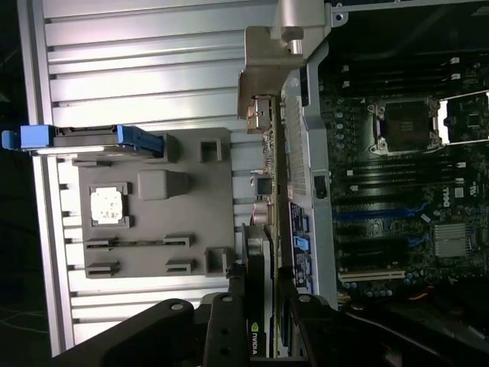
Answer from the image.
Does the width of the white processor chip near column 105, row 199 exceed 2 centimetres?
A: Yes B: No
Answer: A
